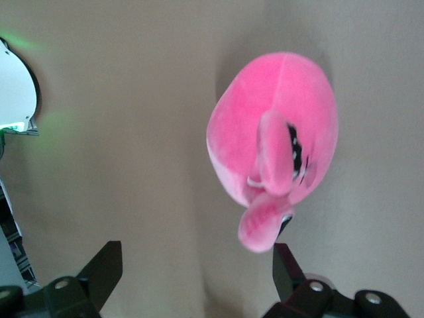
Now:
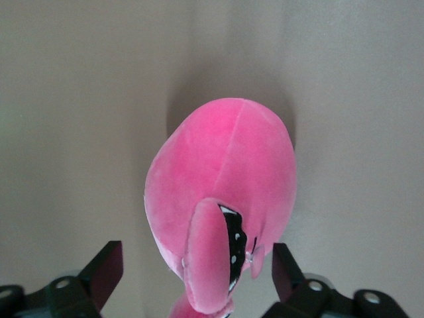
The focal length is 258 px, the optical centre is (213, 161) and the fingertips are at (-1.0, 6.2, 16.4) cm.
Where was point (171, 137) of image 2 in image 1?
[227, 90]
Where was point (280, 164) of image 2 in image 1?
[323, 97]
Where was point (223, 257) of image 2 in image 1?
[288, 146]
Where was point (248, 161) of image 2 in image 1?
[296, 94]
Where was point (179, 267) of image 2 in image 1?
[245, 187]
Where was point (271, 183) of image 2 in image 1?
[316, 109]
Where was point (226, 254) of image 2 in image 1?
[290, 147]
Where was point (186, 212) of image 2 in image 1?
[249, 137]
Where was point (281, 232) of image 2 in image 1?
[327, 160]
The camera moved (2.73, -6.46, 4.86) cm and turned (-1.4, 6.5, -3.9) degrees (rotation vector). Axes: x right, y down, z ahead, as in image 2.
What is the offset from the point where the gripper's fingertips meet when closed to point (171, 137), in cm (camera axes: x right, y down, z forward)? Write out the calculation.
Match in image 1: (227, 90)
Lens distortion: small
Without the rotation = (227, 90) rotated by (1.4, -6.5, 3.9) degrees = (203, 83)
Disparity in y = 83 − 137 = -54 px
Pixels from centre = 83 − 161 = -78 px
Depth = (focal length × move down − pixels from centre × move ahead) / disparity = (258 × (-6.46) − (-78) × 4.86) / (-54) = (-1666.68 − (-379.08)) / (-54) = -1287.6 / (-54) = 23.8 cm
Right of the camera = (x − centre x) × depth / focal length = (171 − 213) × 23.8 / 258 = -3.9 cm
Down from the camera = (y − centre y) × depth / focal length = (137 − 161) × 23.8 / 258 = -2.2 cm
From the fingertips = (right, down, depth) − fingertips = (-3.9, -2.2, 23.8) − (-1.0, 6.2, 16.4) = (-2.9, -8.4, 7.4) cm
Between the fingers? no
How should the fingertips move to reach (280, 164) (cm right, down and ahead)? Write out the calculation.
Match in image 1: (323, 97)
Lens distortion: small
Without the rotation = (323, 97) rotated by (1.4, -6.5, 3.9) degrees = (295, 99)
Disparity in y = 99 − 164 = -65 px
Pixels from centre = 99 − 161 = -62 px
Depth = (focal length × move down − pixels from centre × move ahead) / disparity = (258 × (-6.46) − (-62) × 4.86) / (-65) = (-1666.68 − (-301.32)) / (-65) = -1365.36 / (-65) = 21.0 cm
Right of the camera = (x − centre x) × depth / focal length = (280 − 213) × 21.0 / 258 = 5.5 cm
Down from the camera = (y − centre y) × depth / focal length = (164 − 161) × 21.0 / 258 = 0.2 cm
From the fingertips = (right, down, depth) − fingertips = (5.5, 0.2, 21.0) − (-1.0, 6.2, 16.4) = (6.5, -6.0, 4.6) cm
Between the fingers? no
